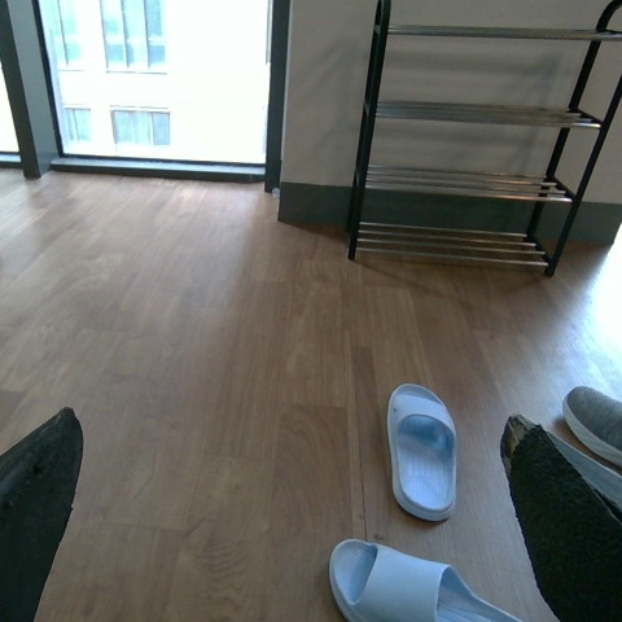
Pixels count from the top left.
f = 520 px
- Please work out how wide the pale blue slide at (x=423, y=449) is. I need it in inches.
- roughly 3 in
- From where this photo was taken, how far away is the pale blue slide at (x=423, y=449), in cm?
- Around 69 cm.
